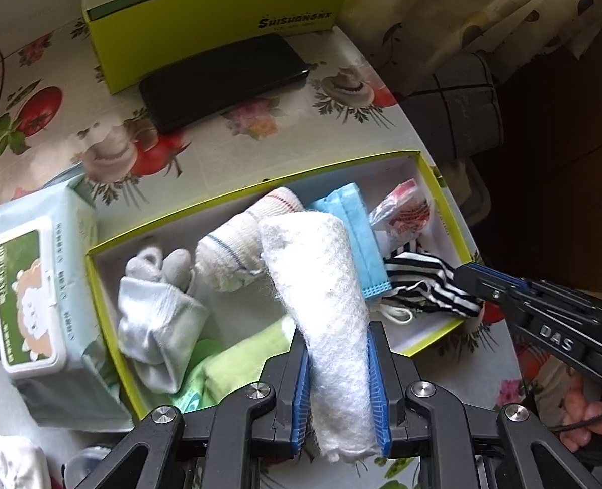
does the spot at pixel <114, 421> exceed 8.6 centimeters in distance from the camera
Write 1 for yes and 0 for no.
1

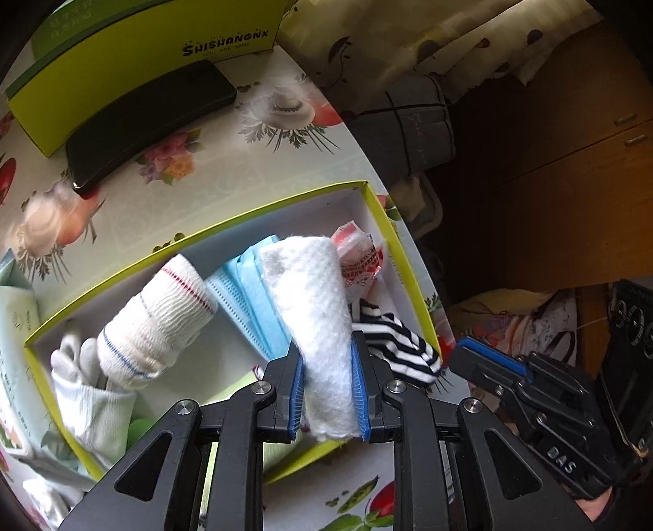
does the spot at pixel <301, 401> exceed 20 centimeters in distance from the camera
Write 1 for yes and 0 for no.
0

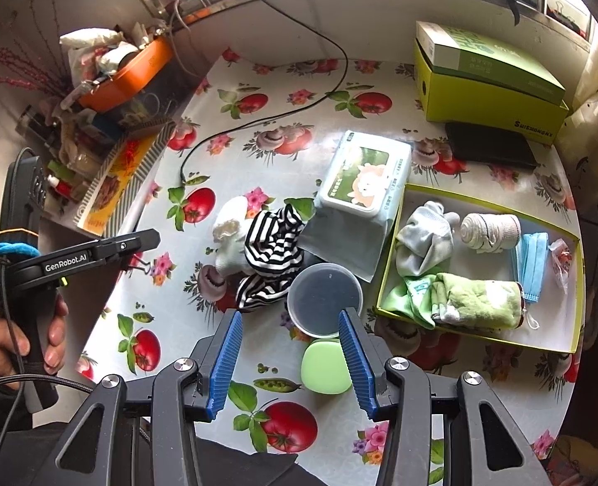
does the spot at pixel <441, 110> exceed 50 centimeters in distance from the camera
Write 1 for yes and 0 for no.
0

